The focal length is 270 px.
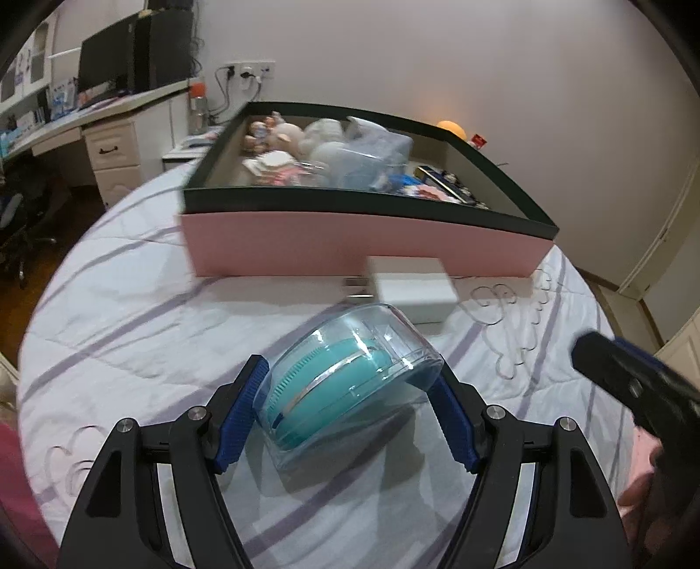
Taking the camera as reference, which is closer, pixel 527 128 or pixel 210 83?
pixel 210 83

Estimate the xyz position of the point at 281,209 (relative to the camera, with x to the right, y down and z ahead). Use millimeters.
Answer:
(-31, -40, 129)

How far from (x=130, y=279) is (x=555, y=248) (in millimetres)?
440

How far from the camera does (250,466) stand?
0.291 ft

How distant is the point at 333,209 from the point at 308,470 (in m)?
0.124

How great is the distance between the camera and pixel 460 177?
1.001ft

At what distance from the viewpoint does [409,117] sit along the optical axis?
1.057 m

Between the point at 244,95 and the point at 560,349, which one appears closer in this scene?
the point at 560,349

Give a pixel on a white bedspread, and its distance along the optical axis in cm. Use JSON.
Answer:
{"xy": [131, 333], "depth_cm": 11.3}

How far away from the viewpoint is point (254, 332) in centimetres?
13.2

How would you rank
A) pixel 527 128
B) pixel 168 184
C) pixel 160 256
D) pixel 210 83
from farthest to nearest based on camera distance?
pixel 527 128 > pixel 210 83 > pixel 168 184 > pixel 160 256

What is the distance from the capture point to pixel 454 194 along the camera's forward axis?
25.2 centimetres

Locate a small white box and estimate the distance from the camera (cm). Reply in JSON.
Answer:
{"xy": [414, 289], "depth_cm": 14.8}

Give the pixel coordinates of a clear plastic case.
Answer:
(350, 390)

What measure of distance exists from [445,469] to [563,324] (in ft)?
0.575

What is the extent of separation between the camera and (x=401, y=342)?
0.280 feet

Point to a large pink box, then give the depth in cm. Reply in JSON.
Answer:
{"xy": [363, 245], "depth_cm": 15.4}

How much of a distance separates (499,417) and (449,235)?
120 millimetres

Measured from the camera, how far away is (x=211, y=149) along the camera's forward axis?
0.500 feet

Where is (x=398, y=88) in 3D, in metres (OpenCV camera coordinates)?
(0.250, -0.901, 0.952)

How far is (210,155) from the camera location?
0.501 feet
